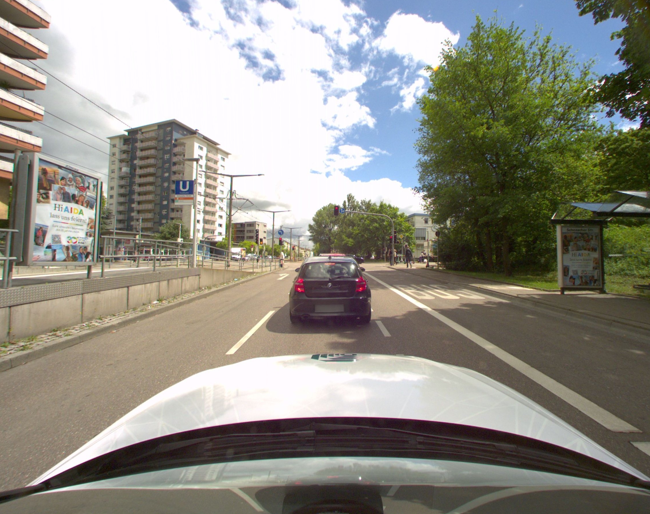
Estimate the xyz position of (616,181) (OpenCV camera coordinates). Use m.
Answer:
(23.97, -6.17, 22.21)

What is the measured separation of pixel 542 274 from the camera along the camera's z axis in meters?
15.6

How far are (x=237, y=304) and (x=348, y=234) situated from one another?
64.2 meters

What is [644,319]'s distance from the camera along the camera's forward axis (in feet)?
17.6

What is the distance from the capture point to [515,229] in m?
12.5

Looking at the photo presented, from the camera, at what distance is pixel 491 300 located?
832 centimetres

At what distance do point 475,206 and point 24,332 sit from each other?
53.0 feet

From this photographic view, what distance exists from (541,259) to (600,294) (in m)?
9.05

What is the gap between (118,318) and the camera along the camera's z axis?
20.0 ft

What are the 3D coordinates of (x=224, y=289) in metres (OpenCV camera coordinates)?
(-4.00, 1.27, 11.24)

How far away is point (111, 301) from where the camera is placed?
6342 millimetres

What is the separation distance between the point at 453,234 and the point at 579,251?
39.5 feet

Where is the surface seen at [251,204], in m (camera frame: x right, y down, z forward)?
(-8.12, -5.81, 30.87)

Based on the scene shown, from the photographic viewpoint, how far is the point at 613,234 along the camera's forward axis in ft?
46.5

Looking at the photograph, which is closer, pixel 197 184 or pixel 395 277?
pixel 197 184

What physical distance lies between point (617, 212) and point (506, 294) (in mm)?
3509

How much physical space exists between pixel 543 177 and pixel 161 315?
19141 millimetres

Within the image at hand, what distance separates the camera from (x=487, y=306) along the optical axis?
7467 millimetres

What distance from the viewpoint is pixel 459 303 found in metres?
7.80

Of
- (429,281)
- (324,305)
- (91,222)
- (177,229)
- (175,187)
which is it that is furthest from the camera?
(177,229)

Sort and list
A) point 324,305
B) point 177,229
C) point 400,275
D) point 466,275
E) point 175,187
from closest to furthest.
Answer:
point 324,305 < point 175,187 < point 466,275 < point 400,275 < point 177,229

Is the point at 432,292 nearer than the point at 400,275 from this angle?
Yes

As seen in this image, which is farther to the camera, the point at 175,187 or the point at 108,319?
the point at 175,187
